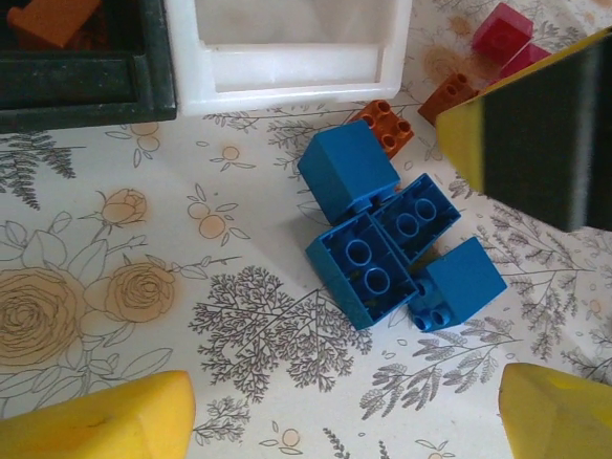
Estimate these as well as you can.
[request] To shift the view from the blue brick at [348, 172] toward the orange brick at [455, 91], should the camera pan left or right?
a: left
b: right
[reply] b
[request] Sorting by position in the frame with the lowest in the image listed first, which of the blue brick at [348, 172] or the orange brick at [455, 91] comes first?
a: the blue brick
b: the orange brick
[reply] a
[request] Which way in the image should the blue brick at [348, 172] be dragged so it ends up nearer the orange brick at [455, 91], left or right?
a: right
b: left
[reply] a
